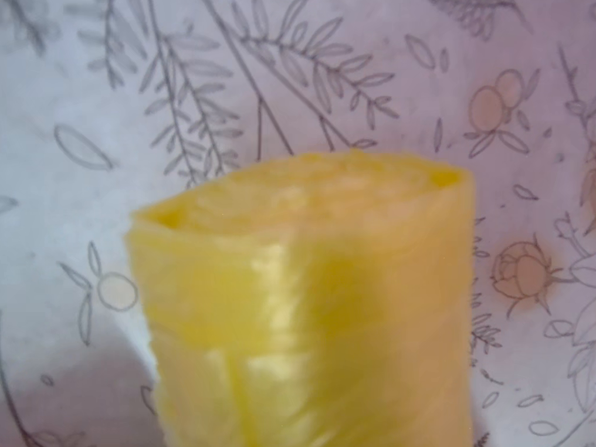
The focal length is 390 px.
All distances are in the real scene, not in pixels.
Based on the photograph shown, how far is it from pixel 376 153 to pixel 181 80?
43mm

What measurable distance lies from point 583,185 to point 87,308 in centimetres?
12.8

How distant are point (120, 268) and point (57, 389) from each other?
31 mm

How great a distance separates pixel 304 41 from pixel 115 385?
84 millimetres

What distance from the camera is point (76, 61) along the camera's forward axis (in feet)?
0.274

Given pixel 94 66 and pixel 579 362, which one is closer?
pixel 94 66

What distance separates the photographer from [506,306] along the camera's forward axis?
0.347ft

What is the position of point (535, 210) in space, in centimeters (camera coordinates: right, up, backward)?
(6.6, 0.3, -10.1)

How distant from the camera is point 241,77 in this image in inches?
3.42

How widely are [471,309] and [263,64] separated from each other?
7.9cm

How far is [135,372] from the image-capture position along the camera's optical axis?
0.096 metres

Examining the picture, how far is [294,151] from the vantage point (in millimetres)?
91

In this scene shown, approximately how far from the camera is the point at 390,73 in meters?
0.090

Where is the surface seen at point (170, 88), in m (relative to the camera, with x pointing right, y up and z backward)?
(-0.025, 0.025, -0.086)

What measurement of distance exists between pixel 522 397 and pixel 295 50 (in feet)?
0.375

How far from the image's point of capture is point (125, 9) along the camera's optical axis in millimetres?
83

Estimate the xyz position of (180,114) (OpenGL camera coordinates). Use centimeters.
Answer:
(-2.3, 2.1, -8.7)

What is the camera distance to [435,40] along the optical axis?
0.089m

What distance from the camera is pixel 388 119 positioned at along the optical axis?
0.092m
